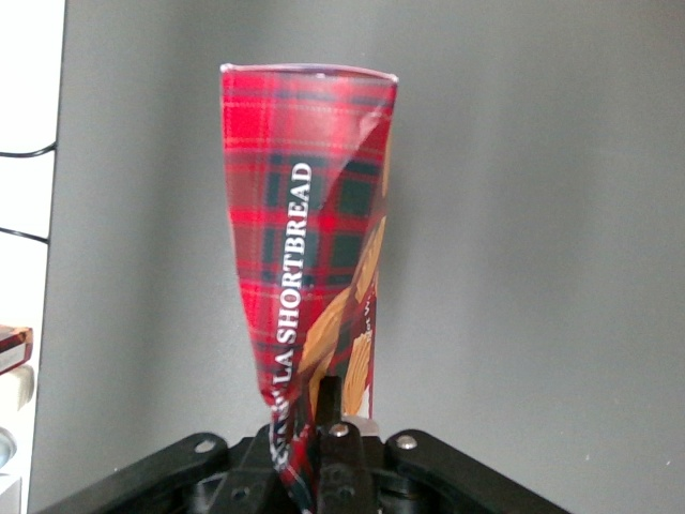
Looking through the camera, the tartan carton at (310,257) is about 93 millimeters away.
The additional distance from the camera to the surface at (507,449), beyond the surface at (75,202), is 77 millimeters.
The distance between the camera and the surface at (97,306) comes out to 457 millimeters.
